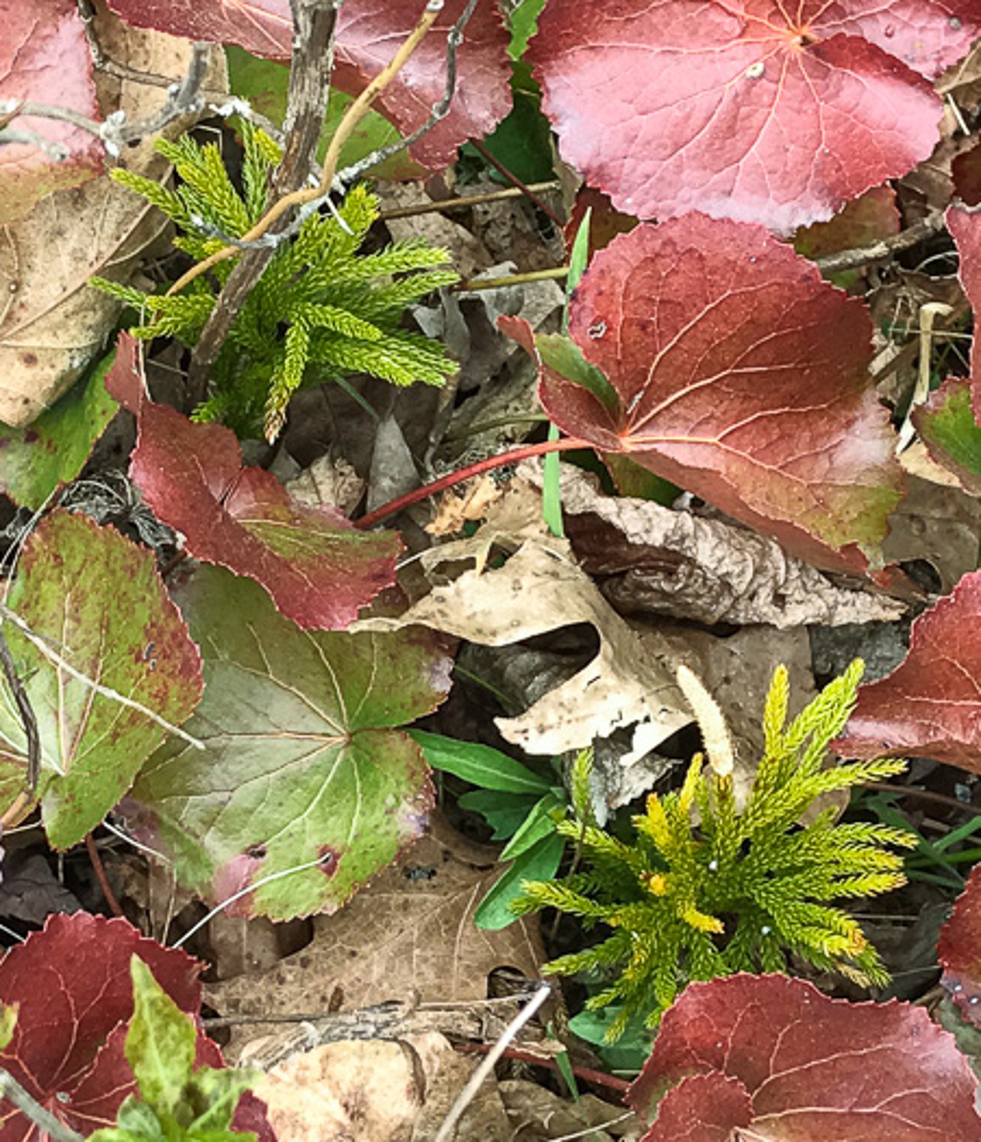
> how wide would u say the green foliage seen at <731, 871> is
Approximately 3.2 inches
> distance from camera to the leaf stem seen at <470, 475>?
Approximately 15.6 inches
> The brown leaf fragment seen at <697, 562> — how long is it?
Approximately 3.4 inches
